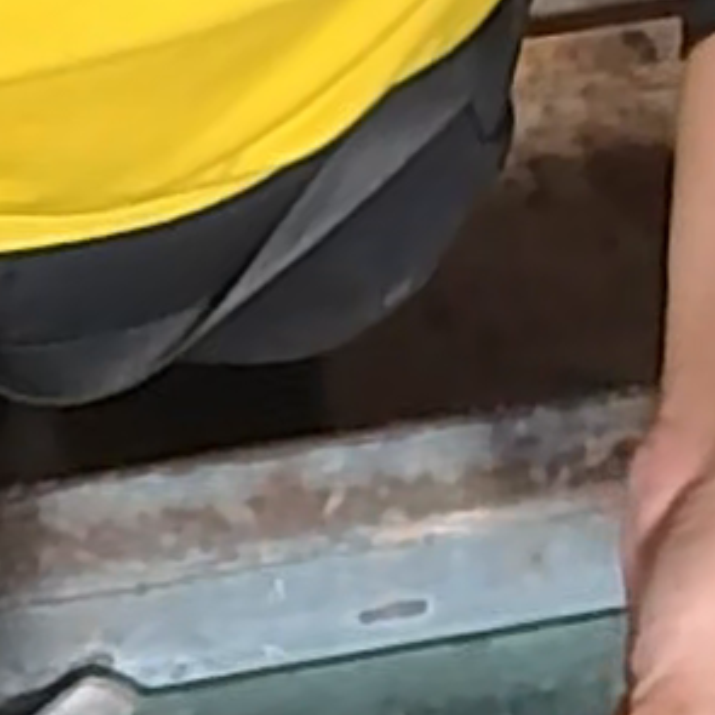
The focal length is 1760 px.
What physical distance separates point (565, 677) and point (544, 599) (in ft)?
0.104

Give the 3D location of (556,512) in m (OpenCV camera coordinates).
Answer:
(0.080, 0.062, 0.712)

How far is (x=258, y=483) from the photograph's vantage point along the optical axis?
2.301ft

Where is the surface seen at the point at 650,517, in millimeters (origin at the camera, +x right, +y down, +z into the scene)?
(69, 38, 418)

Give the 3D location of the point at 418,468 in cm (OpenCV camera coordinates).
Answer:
(2.4, 4.5, 71.0)

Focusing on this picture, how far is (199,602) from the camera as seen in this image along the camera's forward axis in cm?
69.6

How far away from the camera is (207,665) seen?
27.13 inches

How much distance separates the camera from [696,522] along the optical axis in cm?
39.4

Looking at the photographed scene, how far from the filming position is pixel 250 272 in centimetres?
48.5

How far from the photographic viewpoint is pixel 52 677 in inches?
27.01

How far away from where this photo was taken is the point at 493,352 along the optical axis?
132.2 centimetres

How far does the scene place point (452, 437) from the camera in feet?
2.341

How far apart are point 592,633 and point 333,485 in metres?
0.118

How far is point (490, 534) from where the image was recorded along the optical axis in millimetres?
708

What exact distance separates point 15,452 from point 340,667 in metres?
0.726
